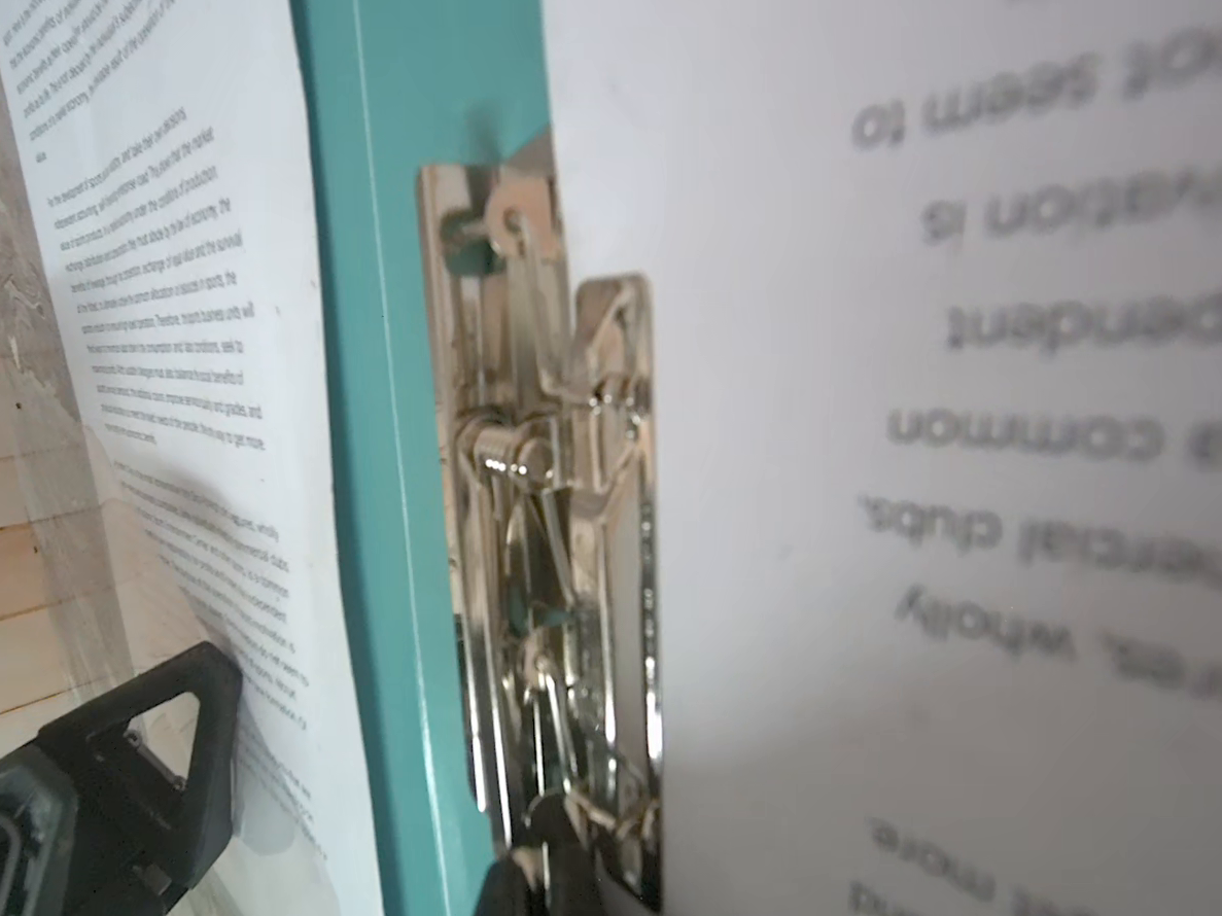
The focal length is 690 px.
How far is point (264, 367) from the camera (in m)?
0.131
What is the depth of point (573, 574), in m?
0.078
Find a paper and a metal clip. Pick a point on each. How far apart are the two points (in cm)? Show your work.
Paper: at (1078, 201), depth ≈ 4.2 cm
Metal clip: at (536, 351), depth ≈ 7.5 cm
Offset across the image ≈ 3.2 cm
Depth offset = 7.5 - 4.2 = 3.3 cm
Total distance = √(offset across the image² + depth offset²) = √(3.2² + 3.3²) = 4.6 cm
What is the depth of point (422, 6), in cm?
8.0
